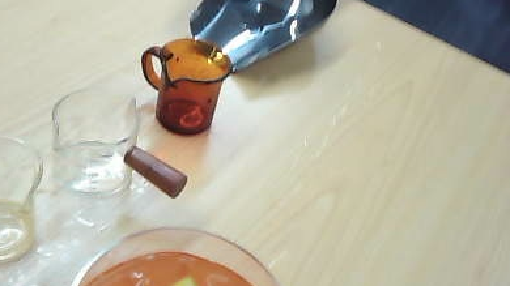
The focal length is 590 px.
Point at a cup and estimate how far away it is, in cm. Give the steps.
Location: (195, 68)
Edges: (178, 39), (205, 129)
Apparent size = sqrt((205 - 178)^2 + (129 - 39)^2) = 94 px
Real size ≈ 7.7 cm
Distance = focal length * real size / apparent size = 590 * 7.7 / 94 = 48.3 cm
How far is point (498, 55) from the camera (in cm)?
225.3
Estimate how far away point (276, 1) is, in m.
0.641
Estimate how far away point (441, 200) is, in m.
0.509
